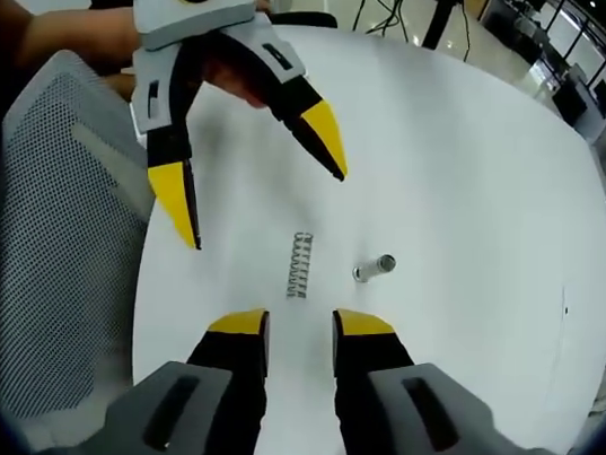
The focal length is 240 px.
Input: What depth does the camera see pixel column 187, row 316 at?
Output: 17.8 cm
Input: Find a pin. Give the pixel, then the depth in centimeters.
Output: column 374, row 270, 15.2 cm
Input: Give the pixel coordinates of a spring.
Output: column 300, row 264
